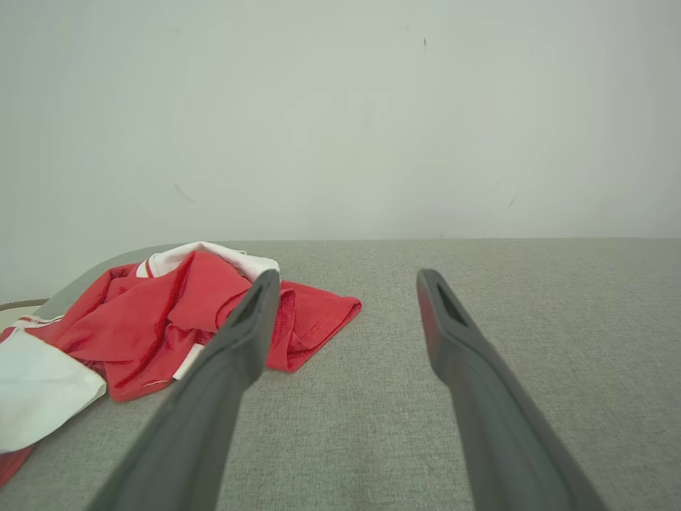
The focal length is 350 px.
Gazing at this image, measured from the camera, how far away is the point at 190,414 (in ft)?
0.209

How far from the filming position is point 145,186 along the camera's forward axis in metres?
0.571

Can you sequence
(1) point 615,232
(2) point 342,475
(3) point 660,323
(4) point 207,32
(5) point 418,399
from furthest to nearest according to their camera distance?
(1) point 615,232 → (4) point 207,32 → (3) point 660,323 → (5) point 418,399 → (2) point 342,475

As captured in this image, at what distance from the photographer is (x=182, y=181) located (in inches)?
22.40

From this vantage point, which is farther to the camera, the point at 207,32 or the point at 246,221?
the point at 246,221

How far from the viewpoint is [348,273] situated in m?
0.352

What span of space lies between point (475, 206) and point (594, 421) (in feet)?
1.470

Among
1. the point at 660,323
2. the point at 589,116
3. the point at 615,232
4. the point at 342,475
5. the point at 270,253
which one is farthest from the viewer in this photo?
the point at 615,232

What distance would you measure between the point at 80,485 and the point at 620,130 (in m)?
0.779

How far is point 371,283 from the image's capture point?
13.20 inches

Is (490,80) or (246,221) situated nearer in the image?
(490,80)

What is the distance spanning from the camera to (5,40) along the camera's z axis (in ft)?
1.545

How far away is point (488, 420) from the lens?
63 mm

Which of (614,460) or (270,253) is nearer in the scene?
(614,460)

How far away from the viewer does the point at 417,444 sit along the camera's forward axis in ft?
0.636

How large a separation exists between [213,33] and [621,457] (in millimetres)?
623

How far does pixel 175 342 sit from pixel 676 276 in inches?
19.05

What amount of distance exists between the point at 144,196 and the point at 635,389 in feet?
2.178

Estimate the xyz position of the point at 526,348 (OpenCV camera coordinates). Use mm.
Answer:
(136, 68, 254)

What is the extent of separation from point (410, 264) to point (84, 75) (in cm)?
55.4

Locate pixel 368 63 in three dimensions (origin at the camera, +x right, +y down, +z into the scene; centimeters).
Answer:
(4.1, -28.5, 50.1)

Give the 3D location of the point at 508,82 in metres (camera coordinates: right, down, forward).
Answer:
(0.257, -0.265, 0.514)

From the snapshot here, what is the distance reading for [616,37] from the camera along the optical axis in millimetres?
488
